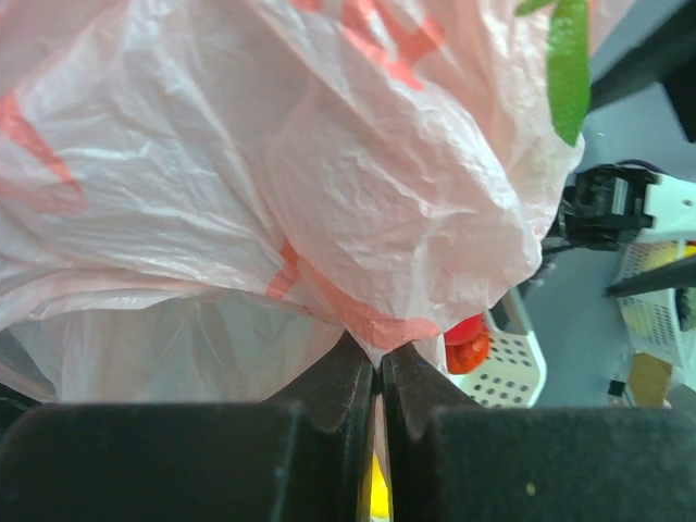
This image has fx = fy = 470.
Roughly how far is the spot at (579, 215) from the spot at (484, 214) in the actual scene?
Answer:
About 43.5 centimetres apart.
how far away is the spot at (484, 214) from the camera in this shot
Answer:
11.1 centimetres or so.
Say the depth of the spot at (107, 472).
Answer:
Around 3.2 centimetres.
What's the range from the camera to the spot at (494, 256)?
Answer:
About 11.7 centimetres from the camera.
